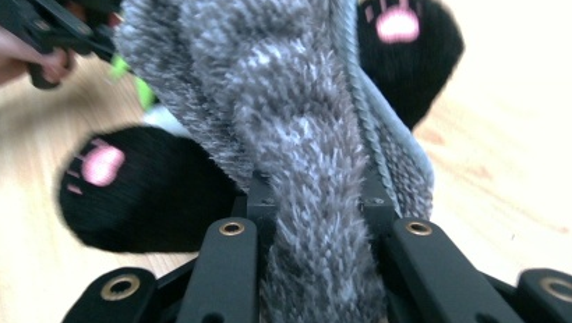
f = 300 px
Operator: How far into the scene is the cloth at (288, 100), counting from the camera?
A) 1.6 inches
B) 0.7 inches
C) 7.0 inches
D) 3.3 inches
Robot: D
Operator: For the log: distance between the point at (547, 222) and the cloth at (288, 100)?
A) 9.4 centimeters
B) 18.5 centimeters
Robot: B
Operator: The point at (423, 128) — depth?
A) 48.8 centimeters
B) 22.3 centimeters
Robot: B
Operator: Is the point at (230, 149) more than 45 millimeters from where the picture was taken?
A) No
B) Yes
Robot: B
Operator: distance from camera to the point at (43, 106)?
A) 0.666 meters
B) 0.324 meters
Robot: B
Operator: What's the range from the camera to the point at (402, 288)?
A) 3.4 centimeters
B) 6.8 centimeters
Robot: B
